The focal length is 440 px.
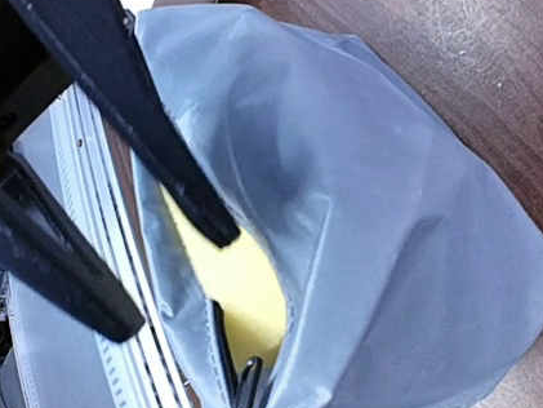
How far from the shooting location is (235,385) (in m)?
0.098

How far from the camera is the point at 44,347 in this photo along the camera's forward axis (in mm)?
554

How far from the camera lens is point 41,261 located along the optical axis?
7.1 cm

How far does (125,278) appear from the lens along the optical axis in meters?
0.366

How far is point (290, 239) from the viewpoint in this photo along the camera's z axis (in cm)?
9.1

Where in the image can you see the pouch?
[378, 221]

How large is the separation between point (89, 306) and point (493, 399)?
155 millimetres

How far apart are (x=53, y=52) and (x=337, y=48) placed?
0.538 feet

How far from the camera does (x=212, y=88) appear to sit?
12.6 centimetres

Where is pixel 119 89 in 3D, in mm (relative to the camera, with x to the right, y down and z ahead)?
(-26, -20, 70)

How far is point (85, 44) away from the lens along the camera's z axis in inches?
2.66

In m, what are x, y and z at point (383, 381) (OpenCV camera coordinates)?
(0.024, 0.037, 0.085)

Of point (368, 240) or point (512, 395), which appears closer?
point (368, 240)

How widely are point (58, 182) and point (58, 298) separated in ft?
1.630

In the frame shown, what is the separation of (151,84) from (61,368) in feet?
1.789

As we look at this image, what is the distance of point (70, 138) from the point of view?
491 mm

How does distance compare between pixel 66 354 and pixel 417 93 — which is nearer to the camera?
pixel 417 93
